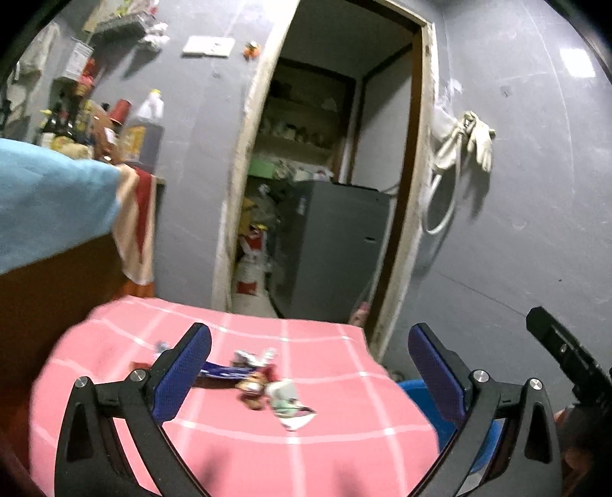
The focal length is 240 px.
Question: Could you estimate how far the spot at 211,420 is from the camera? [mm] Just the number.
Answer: 183

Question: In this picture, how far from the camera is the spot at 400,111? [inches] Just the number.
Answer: 48.5

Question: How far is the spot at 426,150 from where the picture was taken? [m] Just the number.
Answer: 0.833

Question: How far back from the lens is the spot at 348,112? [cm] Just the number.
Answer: 185.7

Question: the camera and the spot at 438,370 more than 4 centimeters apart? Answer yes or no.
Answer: yes

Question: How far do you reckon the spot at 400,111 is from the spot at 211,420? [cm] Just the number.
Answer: 168.9

